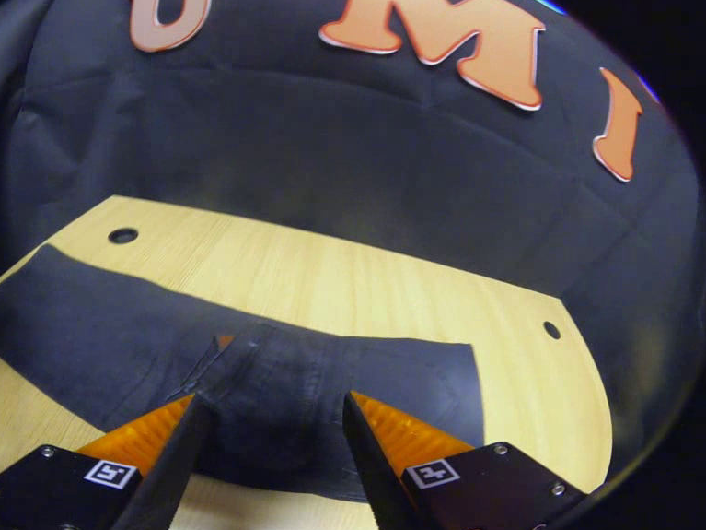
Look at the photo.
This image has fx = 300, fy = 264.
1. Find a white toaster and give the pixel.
I can't find the white toaster in this picture.
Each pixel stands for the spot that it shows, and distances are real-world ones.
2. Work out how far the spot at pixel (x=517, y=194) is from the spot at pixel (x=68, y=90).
37.3 in
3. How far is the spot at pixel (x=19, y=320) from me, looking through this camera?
6.8 in
